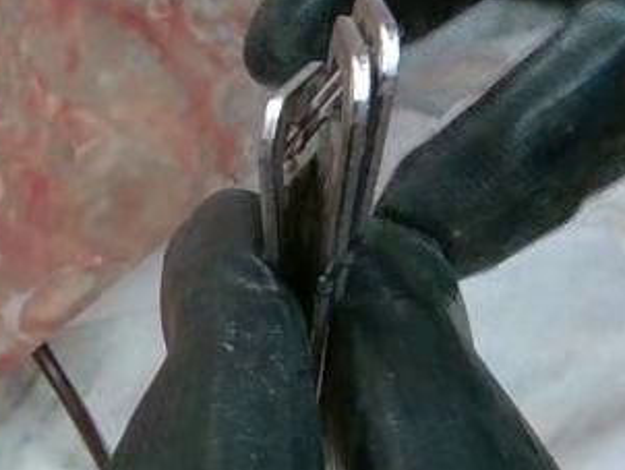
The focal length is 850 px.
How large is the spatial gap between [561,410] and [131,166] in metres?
0.574

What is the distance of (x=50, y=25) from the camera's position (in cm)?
72.4

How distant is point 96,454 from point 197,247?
0.908m

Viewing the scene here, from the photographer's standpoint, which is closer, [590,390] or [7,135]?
[7,135]

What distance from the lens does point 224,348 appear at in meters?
0.068

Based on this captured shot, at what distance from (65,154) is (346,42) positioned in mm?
740

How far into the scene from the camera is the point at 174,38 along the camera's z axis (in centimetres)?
84.2

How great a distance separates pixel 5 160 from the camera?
0.727m

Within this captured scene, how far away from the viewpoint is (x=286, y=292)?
83 mm

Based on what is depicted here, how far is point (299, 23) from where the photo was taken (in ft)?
0.420

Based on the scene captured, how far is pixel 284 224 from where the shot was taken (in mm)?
90

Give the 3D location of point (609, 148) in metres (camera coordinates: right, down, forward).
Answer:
(0.039, -0.011, 0.112)

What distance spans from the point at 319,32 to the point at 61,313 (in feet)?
2.495

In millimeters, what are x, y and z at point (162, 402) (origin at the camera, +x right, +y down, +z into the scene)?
(-12, 13, 66)

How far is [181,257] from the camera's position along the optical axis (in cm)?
9.3

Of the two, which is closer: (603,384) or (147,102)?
(147,102)
